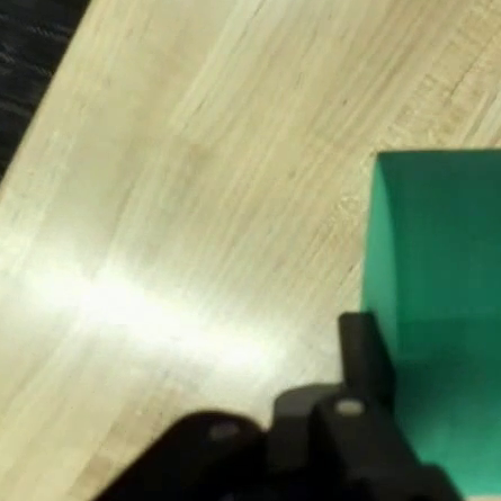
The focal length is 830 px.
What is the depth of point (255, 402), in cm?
42.5
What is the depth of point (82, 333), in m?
0.412
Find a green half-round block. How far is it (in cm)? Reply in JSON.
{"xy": [488, 314], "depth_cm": 14.3}
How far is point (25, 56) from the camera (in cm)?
133.6
